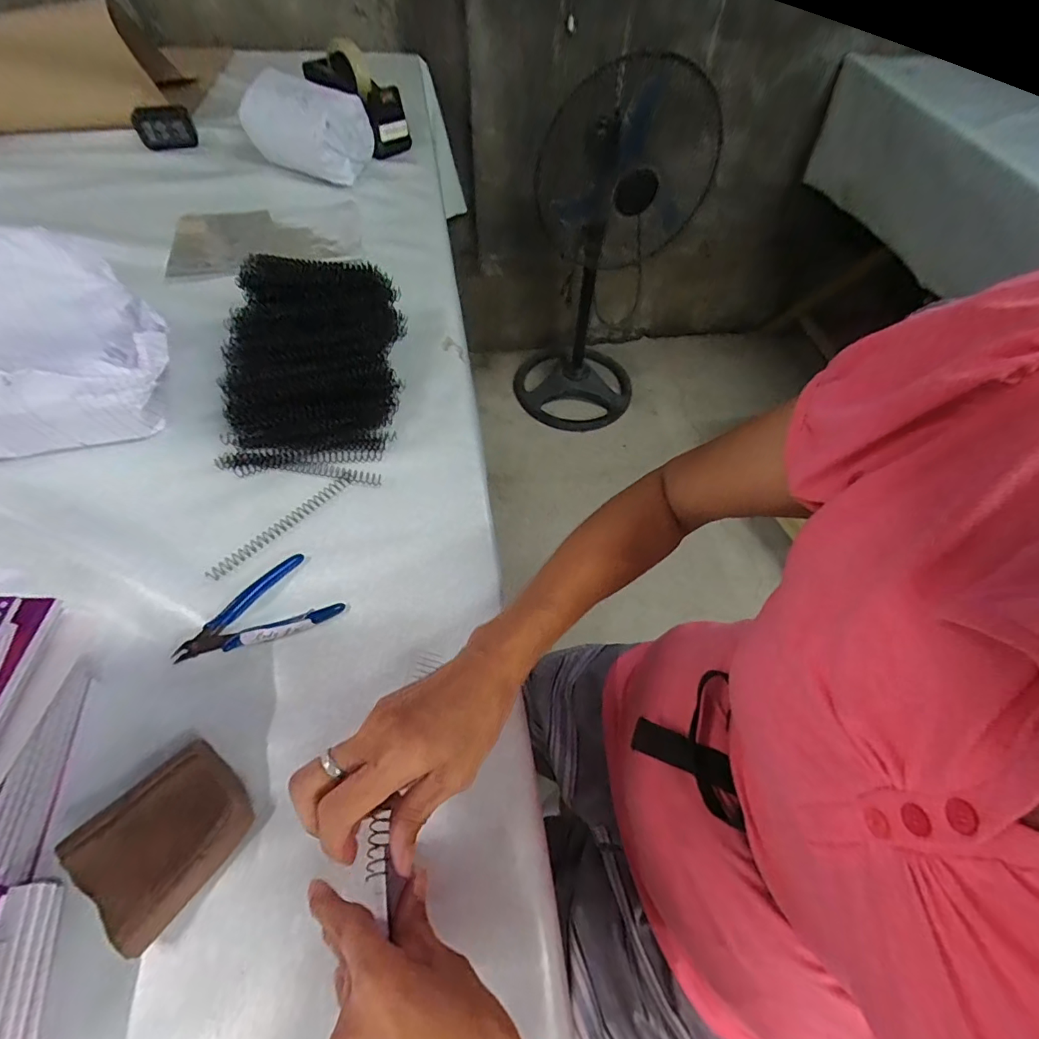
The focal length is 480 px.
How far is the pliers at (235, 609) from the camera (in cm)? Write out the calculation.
Opposite edges: (173, 660), (346, 605)
True size across the line of sight ≈ 15.0 cm
Apparent size = √((346 - 173)² + (660 - 605)²) = 182 px
Distance from the camera = focal length × true size / apparent size = 480 × 15.0 / 182 = 39.6 cm
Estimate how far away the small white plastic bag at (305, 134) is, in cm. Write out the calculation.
Opposite edges: (239, 104), (374, 151)
True size across the line of sight ≈ 23.4 cm
Apparent size = √((374 - 239)² + (151 - 104)²) = 143 px
Distance from the camera = focal length × true size / apparent size = 480 × 23.4 / 143 = 78.5 cm
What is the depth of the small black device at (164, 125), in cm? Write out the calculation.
Opposite edges: (133, 128), (196, 128)
True size across the line of sight ≈ 11.0 cm
Apparent size = 196 - 133 = 63 px
Distance from the camera = focal length × true size / apparent size = 480 × 11.0 / 63 = 83.8 cm
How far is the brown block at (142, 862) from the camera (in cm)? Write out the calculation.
Opposite edges: (90, 900), (243, 782)
True size across the line of sight ≈ 12.7 cm
Apparent size = √((243 - 90)² + (900 - 782)²) = 193 px
Distance from the camera = focal length × true size / apparent size = 480 × 12.7 / 193 = 31.6 cm
